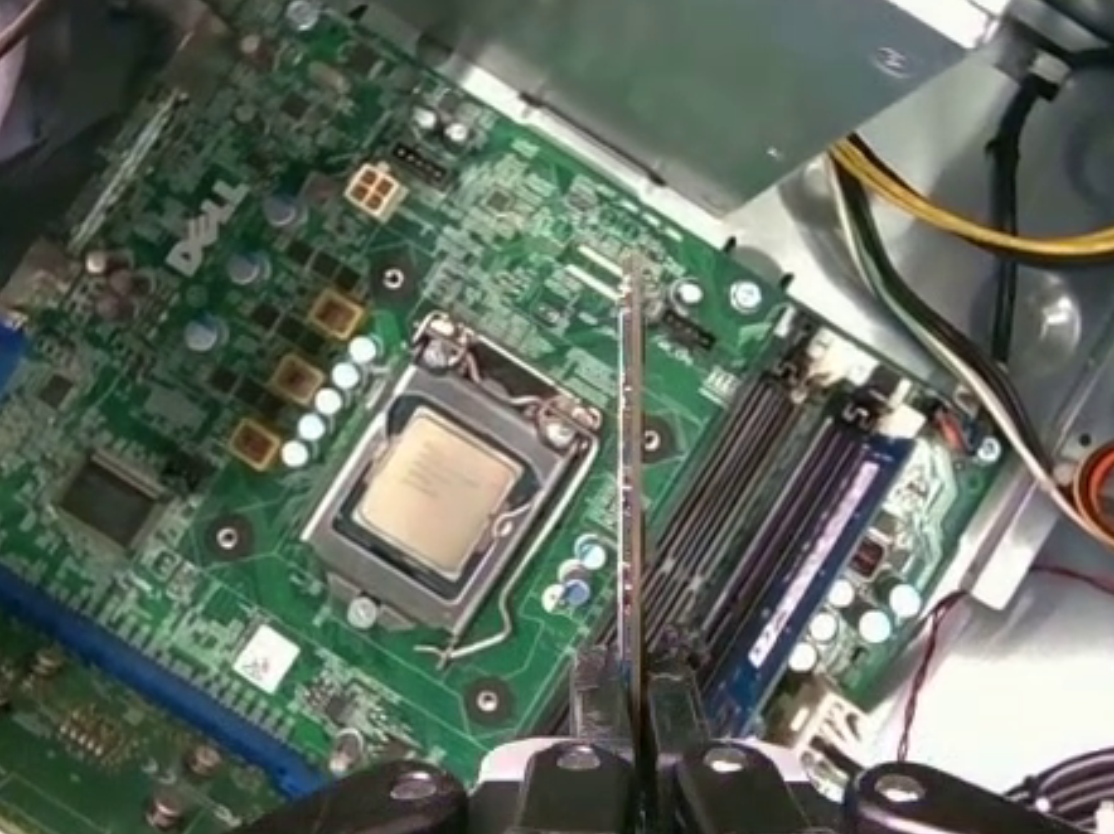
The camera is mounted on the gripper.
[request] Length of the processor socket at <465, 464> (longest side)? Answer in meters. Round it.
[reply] ~0.07 m
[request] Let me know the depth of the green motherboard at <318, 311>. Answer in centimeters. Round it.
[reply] ~24 cm
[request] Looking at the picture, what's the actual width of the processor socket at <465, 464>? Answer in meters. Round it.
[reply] ~0.05 m
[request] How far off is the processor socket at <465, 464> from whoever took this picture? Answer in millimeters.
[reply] ~241 mm
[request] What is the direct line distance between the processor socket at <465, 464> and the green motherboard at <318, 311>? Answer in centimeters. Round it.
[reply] ~5 cm
